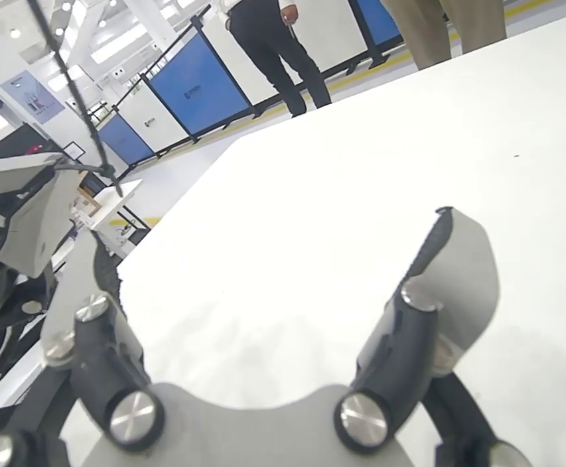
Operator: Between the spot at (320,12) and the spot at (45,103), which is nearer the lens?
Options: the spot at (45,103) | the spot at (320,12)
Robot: the spot at (320,12)
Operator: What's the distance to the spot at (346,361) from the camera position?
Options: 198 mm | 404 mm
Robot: 198 mm
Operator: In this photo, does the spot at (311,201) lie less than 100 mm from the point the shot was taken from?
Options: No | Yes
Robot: No
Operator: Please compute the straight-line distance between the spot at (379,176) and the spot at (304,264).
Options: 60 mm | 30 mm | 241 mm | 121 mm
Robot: 121 mm
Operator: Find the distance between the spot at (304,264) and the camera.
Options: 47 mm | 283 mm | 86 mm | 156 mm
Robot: 283 mm
